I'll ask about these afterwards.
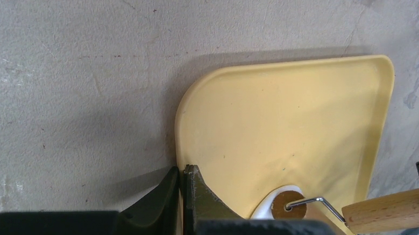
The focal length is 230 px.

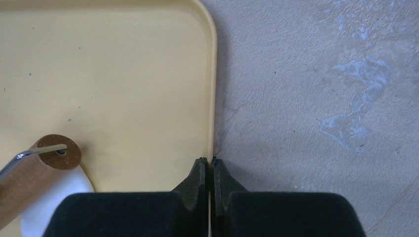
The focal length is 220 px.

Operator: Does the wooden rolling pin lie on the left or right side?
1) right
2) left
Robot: 2) left
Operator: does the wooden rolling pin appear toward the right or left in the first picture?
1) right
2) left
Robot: 1) right
